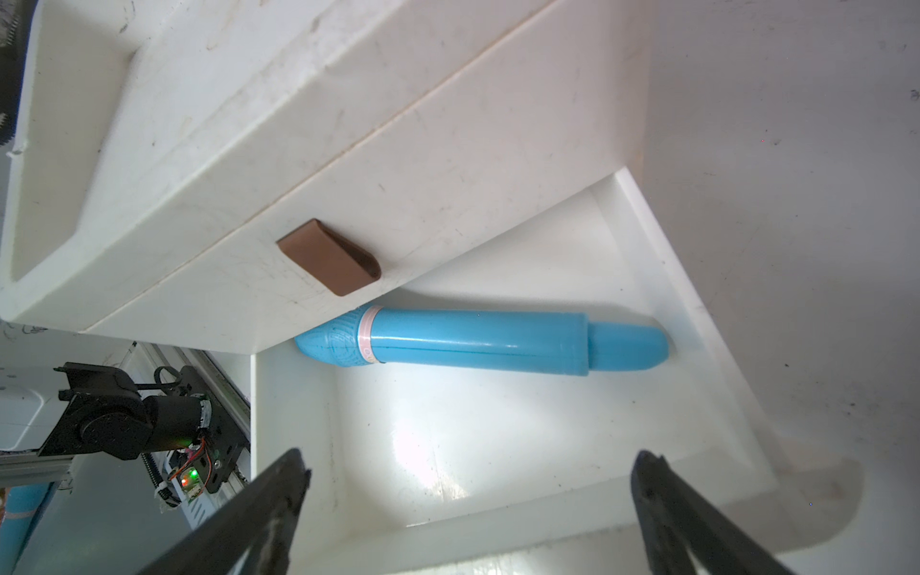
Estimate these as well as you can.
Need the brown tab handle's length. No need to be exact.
3 centimetres.
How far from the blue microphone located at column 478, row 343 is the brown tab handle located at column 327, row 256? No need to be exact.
10 centimetres.
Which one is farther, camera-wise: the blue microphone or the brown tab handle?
The blue microphone.
